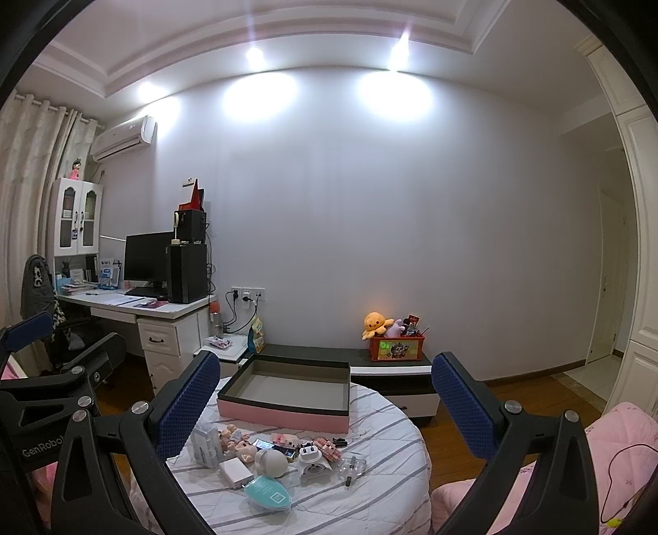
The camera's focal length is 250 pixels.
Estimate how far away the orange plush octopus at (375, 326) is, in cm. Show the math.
Real size ≈ 14.6 cm
Endpoints: (371, 337), (381, 315)
Apparent size = √((381 - 371)² + (337 - 315)²) = 24 px
Distance = focal length × real size / apparent size = 250 × 14.6 / 24 = 152.1 cm
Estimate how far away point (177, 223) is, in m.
1.34
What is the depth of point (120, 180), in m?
1.63
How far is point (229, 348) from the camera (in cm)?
145.2
